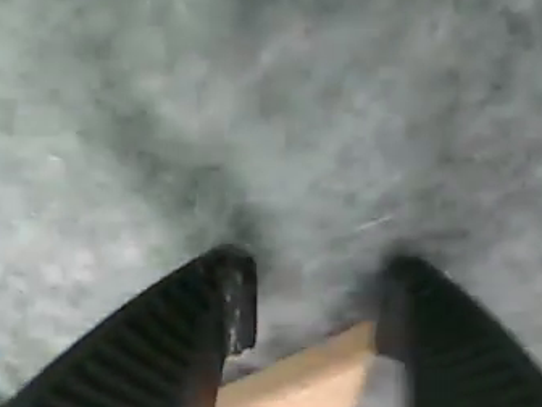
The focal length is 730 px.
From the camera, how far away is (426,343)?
0.325 ft

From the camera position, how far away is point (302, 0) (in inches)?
3.31

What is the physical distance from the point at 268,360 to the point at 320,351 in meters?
0.010

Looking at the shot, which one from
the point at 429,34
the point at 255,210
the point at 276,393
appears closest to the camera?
the point at 429,34

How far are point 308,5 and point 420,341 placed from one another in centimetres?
4.7

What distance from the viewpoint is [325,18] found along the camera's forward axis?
85 millimetres

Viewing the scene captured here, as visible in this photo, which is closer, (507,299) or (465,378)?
(465,378)

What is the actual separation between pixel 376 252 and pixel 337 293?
0.011 metres

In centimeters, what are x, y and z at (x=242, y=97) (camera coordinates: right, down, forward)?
(-0.4, -1.4, 9.4)

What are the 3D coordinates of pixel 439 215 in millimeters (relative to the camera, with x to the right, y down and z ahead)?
(25, 2, 107)

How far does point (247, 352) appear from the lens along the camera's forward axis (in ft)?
0.427

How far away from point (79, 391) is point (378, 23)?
57 millimetres

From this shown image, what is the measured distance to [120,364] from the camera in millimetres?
95

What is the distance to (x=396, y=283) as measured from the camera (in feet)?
0.362

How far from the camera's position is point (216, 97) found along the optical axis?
0.094 m

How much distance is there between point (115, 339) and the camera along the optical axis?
98 millimetres

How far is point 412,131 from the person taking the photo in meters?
0.097

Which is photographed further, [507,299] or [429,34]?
[507,299]

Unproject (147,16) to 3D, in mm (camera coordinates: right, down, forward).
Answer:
(-15, -22, 86)

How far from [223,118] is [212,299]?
2.7 centimetres

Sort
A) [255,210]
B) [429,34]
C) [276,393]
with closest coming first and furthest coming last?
[429,34], [255,210], [276,393]

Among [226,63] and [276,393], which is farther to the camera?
[276,393]
